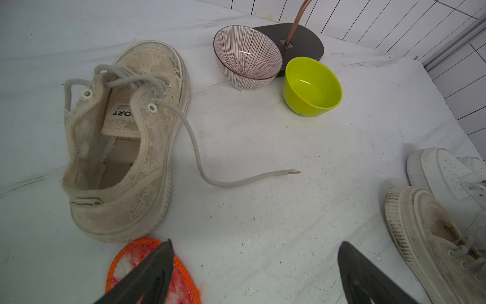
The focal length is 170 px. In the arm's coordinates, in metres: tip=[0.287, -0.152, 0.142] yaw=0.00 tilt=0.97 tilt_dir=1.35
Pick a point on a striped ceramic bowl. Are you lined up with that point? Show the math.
Striped ceramic bowl: pixel (247, 54)
Spot straight below the gripper: (217, 246)
Offset right in the picture ≈ 0.028 m
Offset up in the picture ≈ 0.295 m
Picture right, in the arm's axes = (cos(yaw), sin(yaw)) = (cos(0.00), sin(0.00)) = (1.000, 0.000)
Picture up, in the arm's axes = (-sin(yaw), cos(yaw)) = (0.000, 1.000)
Move = offset right · picture right + offset up · picture up = 0.028 · (1.000, 0.000) + 0.295 · (0.000, 1.000) = (0.028, 0.295) m
Goal = tip + move = (0.287, -0.152) + (0.028, 0.295) = (0.315, 0.143) m
Distance to move = √(0.028² + 0.295²) = 0.296 m
Lined up (within 0.02 m)? 0.296 ≥ 0.02, so no
